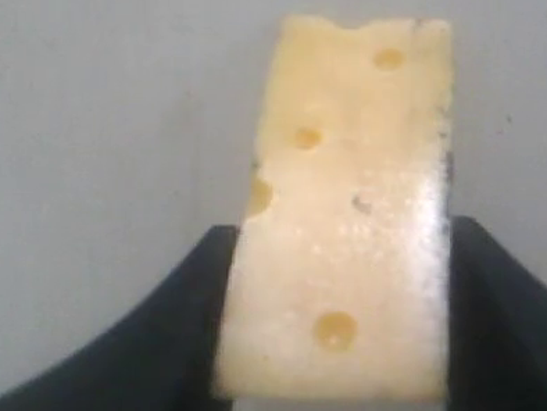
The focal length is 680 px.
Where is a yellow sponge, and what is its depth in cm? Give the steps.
Location: (344, 218)
Edge pixels: (248, 206), (445, 210)
Size in the image = √((445 - 248)² + (210 - 206)²) = 197 px
Actual size ≈ 3.2 cm
Depth = focal length · actual size / size in the image = 680 · 3.2 / 197 = 11.0 cm
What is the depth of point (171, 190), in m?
0.14
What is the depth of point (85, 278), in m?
0.14
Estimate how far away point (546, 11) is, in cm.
13.5
